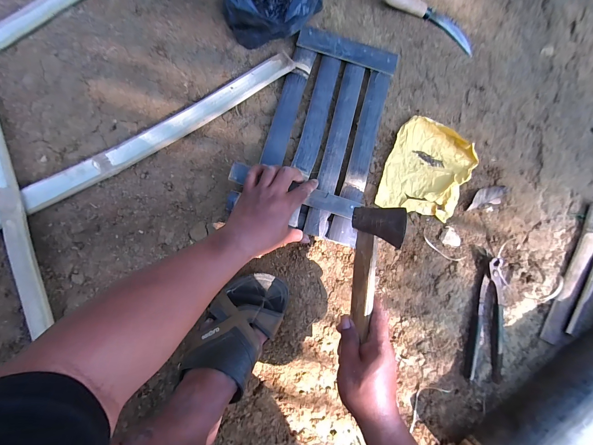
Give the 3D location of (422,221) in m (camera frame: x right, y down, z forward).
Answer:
(0.227, -0.002, 0.470)

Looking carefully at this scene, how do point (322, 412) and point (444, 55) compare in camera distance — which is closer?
point (322, 412)

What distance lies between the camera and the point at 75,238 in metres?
0.41

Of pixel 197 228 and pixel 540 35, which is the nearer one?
pixel 197 228

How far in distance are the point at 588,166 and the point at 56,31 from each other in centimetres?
97.4

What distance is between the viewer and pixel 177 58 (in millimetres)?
440

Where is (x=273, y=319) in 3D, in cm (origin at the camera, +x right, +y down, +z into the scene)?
(-3.5, 14.8, 39.6)

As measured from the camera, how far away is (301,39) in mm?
441

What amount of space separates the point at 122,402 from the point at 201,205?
0.28 meters

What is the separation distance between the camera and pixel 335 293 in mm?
449

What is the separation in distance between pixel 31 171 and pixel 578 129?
3.196ft

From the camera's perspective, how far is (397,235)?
29.4cm

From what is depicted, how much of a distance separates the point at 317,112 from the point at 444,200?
0.28 m

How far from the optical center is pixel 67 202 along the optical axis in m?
0.41

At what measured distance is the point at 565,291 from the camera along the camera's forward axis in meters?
0.47

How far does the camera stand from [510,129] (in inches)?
19.26

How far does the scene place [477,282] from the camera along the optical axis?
1.521ft

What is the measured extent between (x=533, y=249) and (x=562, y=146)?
0.677 ft

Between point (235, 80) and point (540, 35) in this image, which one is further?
point (540, 35)

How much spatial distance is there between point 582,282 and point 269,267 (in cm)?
56.7

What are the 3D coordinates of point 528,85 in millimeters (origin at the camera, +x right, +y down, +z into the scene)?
(444, -264, 499)
